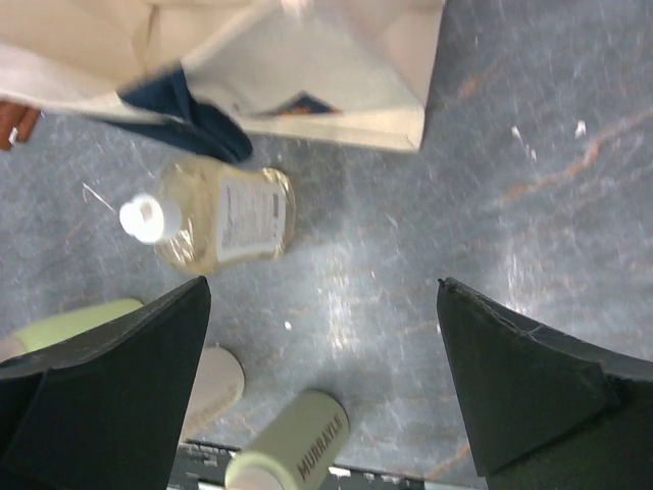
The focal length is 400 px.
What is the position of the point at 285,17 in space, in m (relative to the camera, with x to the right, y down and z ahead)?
(-0.016, -0.090, 0.155)

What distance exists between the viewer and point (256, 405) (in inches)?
17.80

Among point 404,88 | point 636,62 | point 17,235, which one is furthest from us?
point 17,235

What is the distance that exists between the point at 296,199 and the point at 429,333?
187 mm

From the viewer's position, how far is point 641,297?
31.1 cm

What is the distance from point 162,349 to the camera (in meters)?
0.109

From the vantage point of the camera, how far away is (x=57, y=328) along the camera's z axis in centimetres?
40.4

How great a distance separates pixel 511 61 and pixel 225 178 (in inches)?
10.05

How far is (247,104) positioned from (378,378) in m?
0.284

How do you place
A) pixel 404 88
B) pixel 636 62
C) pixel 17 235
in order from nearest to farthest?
pixel 404 88
pixel 636 62
pixel 17 235

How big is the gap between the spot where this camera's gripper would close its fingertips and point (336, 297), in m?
0.259

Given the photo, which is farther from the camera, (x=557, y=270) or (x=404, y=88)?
(x=557, y=270)

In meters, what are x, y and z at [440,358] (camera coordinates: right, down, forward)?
(0.107, 0.105, 0.372)

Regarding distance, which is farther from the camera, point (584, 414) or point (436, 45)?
point (436, 45)

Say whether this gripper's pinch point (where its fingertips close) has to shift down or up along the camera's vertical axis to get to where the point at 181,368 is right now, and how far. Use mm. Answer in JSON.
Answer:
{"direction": "down", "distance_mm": 21}

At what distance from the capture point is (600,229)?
317 millimetres

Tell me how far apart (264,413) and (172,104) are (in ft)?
1.216

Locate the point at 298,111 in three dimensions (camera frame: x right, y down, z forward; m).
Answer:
(-0.020, -0.098, 0.289)

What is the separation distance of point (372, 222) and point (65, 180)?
0.433 meters

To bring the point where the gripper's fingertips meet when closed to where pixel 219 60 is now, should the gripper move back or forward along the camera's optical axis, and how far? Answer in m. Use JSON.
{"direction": "forward", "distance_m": 0.029}

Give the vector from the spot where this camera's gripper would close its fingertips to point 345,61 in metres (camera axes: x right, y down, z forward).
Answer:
(0.012, -0.115, 0.061)

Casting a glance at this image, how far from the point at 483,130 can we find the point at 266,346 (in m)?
0.308

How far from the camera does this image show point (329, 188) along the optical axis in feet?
1.310

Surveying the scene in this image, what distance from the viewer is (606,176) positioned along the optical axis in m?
0.313

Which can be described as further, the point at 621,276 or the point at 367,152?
the point at 367,152

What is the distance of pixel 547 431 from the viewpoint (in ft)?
0.247

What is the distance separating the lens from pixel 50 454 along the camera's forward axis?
0.222 ft
